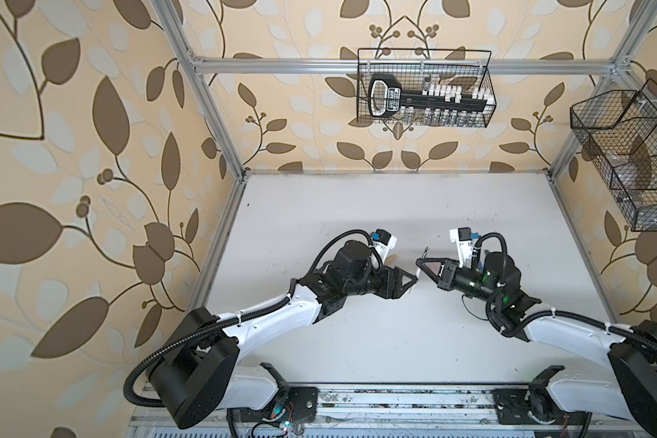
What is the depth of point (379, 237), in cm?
74.2
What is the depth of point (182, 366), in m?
0.45
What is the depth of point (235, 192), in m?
1.24
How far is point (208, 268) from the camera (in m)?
1.03
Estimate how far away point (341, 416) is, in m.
0.74
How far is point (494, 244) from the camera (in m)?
1.04
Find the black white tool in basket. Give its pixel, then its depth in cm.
(386, 96), 84.6 cm
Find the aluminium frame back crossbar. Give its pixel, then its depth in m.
(195, 64), 0.923 m
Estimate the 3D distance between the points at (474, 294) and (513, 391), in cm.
28.6
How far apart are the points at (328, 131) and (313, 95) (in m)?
0.14
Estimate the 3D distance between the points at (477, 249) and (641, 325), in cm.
32.0
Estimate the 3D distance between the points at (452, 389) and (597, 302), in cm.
47.7
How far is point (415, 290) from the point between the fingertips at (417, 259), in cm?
7.5
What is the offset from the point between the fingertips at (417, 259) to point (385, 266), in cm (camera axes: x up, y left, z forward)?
-0.7, 8.0, -5.9
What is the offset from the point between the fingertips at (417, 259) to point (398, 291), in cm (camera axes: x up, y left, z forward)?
-5.9, 5.2, -7.6
